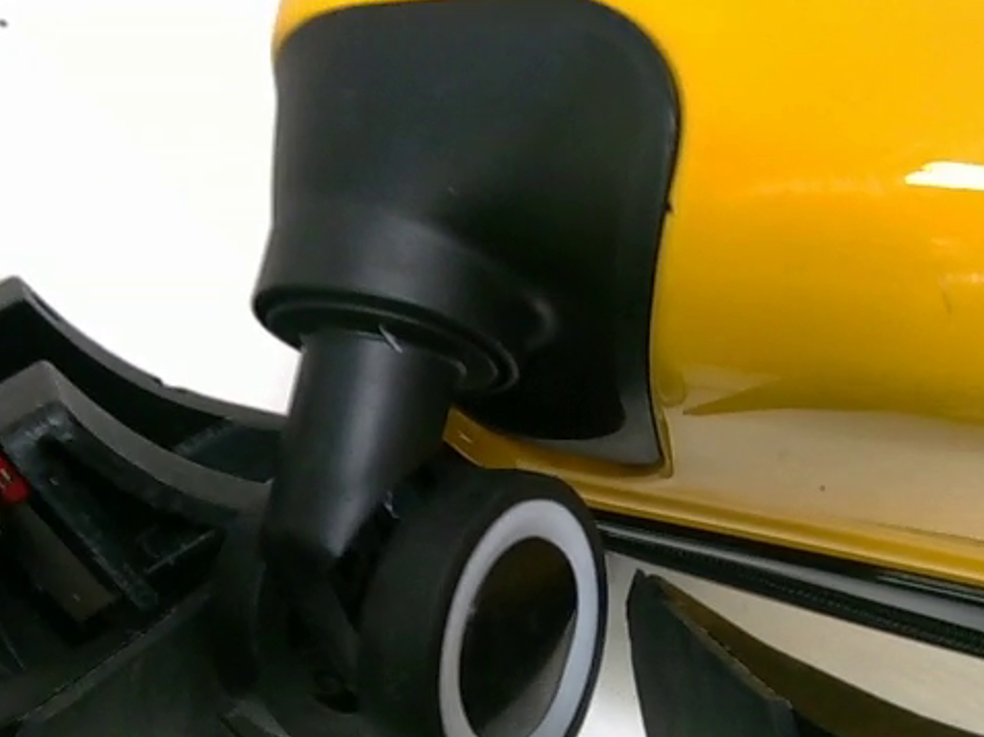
Q1. How far is the fingertip position from the wheel at 485,607, in cm? Answer in a sentence.
A1. The fingertips are 2.2 cm from the wheel at 485,607.

